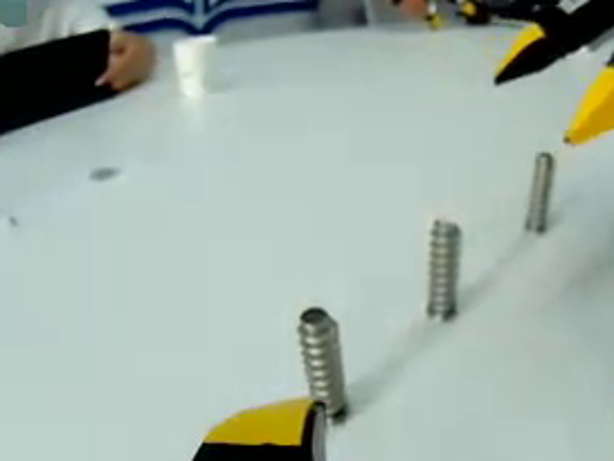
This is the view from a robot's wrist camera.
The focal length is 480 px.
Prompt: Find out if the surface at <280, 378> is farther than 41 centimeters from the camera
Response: No

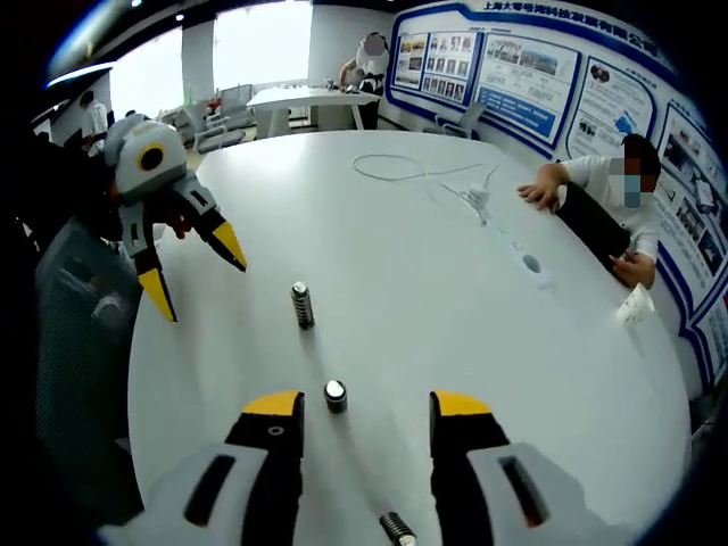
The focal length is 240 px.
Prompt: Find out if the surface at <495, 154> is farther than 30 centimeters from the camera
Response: Yes

